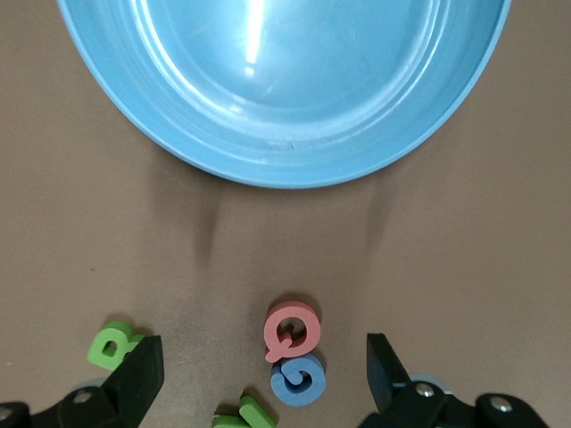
Based on the wrist camera, what up or down move of the end effector aligns it with the blue plate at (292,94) (centimeters)? Roughly is fine. Don't use digits.
Up by twelve centimetres
to reach the blue plate do the jaws go right? Write 1 for yes and 0 for no.
1
